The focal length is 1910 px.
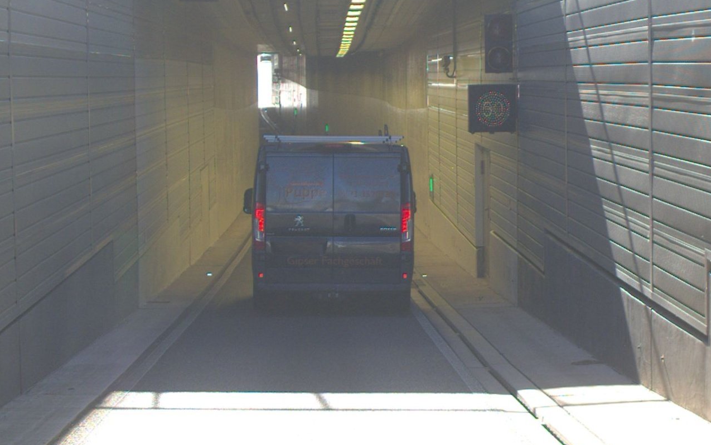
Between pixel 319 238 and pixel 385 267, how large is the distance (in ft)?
2.85

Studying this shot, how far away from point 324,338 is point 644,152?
5.55 meters

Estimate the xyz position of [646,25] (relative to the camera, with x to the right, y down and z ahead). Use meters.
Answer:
(2.36, -1.58, 15.57)

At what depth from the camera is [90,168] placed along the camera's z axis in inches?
714

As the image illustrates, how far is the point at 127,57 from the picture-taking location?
854 inches

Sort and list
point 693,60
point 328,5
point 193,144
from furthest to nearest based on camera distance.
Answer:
point 328,5
point 193,144
point 693,60

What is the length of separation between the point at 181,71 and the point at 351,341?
10.7m

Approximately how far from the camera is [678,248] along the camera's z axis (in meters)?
14.2

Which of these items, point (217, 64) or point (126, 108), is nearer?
point (126, 108)

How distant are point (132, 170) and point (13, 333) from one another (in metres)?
8.21

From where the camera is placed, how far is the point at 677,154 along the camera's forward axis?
1415 centimetres

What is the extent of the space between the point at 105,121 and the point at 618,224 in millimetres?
5427

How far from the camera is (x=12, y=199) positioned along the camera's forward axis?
13668 mm

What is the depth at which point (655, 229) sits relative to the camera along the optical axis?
15.3m

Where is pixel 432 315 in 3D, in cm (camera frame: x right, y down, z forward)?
(94, 113, 2339)

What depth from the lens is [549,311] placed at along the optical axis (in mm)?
23066

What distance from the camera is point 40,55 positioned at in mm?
15064

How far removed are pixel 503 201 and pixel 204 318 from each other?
932cm

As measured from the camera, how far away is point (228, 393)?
14.8 metres

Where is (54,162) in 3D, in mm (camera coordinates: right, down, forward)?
(-2486, -490, 15757)

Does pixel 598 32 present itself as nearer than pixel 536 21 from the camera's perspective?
Yes

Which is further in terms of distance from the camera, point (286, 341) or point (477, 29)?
point (477, 29)

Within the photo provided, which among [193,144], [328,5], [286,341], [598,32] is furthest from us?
[328,5]
